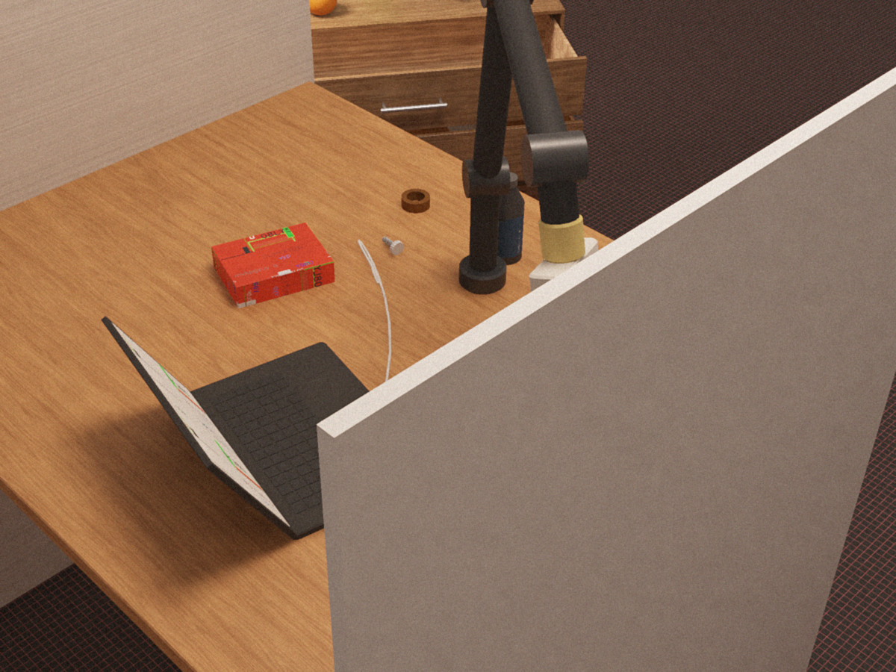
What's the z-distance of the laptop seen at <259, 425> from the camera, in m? 1.77
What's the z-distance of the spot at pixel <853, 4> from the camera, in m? 5.02
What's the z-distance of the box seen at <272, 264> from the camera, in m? 2.02
